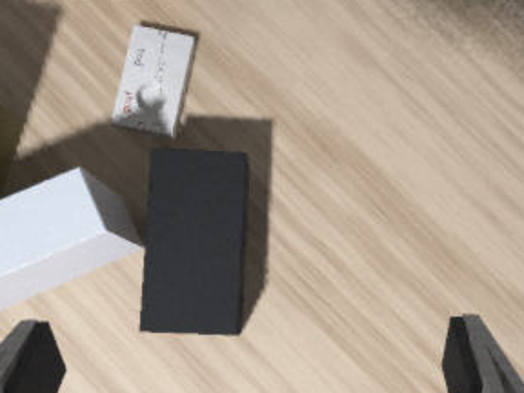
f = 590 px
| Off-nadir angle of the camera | 11 degrees |
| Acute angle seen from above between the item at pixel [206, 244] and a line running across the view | 87 degrees |
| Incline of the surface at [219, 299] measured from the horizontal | 0 degrees |
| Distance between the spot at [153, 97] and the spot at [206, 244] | 111 millimeters |
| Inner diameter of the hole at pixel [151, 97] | 19 millimeters |
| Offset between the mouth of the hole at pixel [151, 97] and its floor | 7 millimeters |
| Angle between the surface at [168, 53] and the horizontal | 0 degrees |
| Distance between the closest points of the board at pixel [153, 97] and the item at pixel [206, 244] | 17 millimeters |
